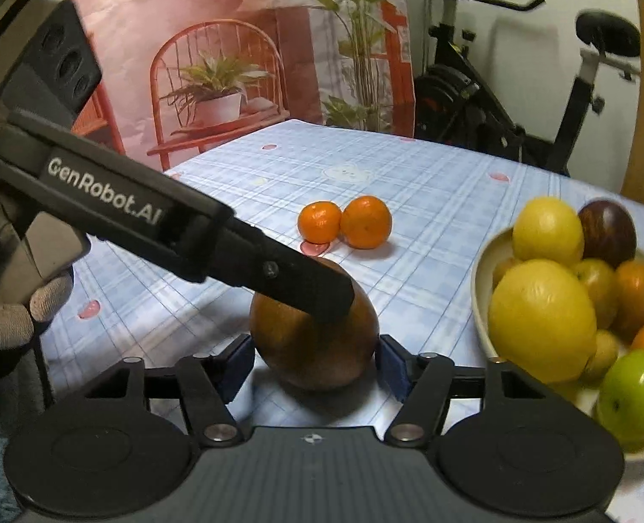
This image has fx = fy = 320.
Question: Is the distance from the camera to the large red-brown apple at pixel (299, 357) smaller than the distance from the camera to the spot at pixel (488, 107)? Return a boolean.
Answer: true

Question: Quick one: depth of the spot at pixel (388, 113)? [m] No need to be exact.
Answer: 1.06 m.

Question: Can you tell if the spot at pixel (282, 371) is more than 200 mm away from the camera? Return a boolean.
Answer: false

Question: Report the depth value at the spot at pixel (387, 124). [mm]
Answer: About 1082 mm.

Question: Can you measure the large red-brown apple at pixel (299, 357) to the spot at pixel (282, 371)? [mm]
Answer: Somewhere around 14 mm.

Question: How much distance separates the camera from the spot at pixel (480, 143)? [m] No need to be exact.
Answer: Its depth is about 0.99 m.

